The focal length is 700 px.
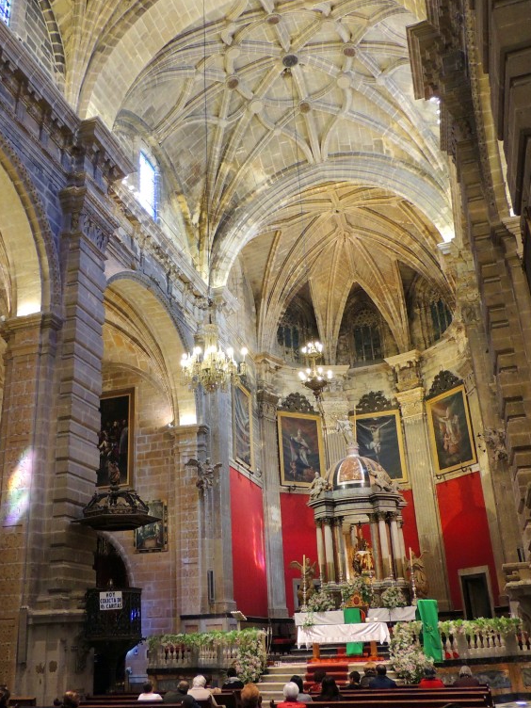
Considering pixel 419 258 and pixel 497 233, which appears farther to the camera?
pixel 419 258

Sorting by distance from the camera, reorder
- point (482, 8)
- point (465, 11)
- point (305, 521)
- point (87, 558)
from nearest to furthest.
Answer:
point (482, 8), point (465, 11), point (87, 558), point (305, 521)

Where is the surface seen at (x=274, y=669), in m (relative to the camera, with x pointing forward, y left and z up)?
(14.96, -0.20, -6.91)

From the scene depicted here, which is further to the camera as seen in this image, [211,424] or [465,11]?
[211,424]

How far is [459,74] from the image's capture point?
10.7m

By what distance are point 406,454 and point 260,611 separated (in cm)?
806

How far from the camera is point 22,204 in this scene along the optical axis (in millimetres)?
11952

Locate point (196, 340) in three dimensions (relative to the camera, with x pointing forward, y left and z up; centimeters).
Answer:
(1925, 192, 37)

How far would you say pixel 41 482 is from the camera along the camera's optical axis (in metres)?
11.0

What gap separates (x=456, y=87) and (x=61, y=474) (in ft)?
27.9

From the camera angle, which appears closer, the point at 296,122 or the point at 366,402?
the point at 296,122

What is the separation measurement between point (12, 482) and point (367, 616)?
31.3 ft

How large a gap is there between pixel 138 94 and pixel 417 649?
46.3ft

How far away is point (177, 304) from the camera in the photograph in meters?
18.7

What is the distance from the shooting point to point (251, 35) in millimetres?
17956

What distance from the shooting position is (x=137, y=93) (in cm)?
1745

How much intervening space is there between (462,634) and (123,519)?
276 inches

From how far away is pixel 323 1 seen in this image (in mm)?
17009

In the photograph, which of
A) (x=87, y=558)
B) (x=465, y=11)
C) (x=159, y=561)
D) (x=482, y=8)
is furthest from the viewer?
(x=159, y=561)

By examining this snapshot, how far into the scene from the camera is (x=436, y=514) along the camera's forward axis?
2373cm

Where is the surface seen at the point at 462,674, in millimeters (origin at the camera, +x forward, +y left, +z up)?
(8566, -2443, -3974)

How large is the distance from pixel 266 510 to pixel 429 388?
749 cm

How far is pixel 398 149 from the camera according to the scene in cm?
2044
